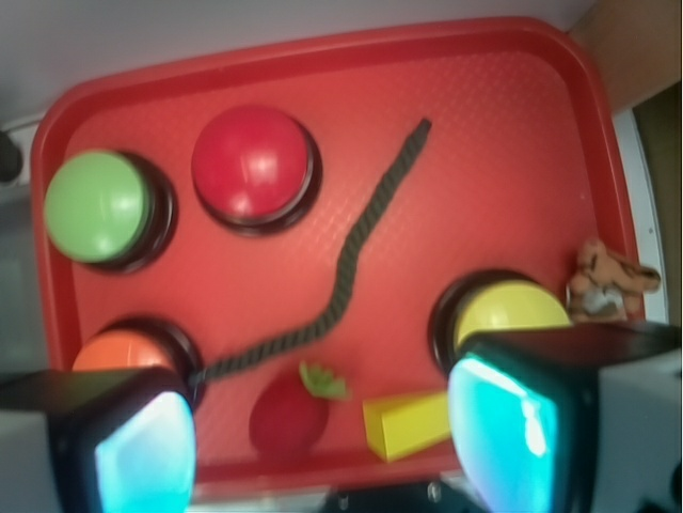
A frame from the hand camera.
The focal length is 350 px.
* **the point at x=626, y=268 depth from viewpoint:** 21 cm
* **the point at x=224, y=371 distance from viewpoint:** 23 cm
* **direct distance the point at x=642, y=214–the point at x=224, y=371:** 33 cm
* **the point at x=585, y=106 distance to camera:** 24 cm
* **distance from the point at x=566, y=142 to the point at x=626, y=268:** 10 cm
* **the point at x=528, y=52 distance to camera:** 24 cm
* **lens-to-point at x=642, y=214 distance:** 25 cm
